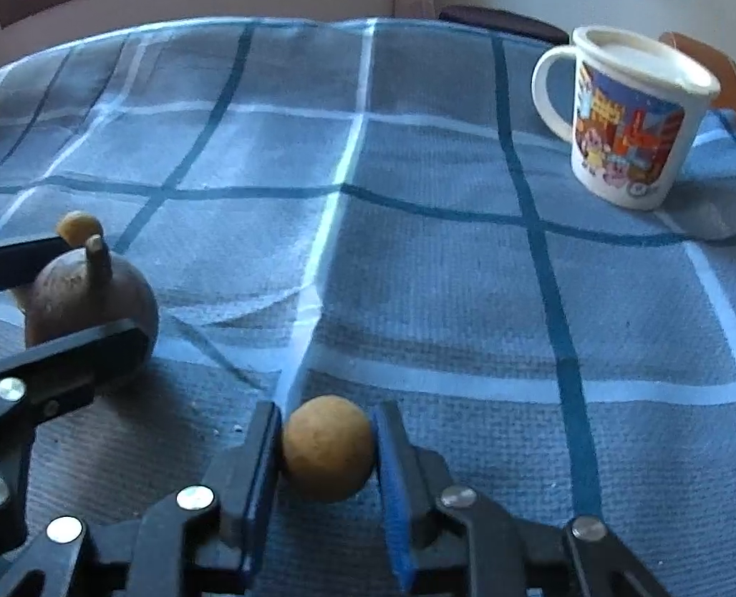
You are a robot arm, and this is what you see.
How far is the point at 18,195 from the small tan round fruit seen at 329,447?
Answer: 11.1 in.
How far is the point at 179,475 from the point at 593,104?
Answer: 10.8 in.
How far is the point at 461,152 from the point at 501,477?
Answer: 8.2 in.
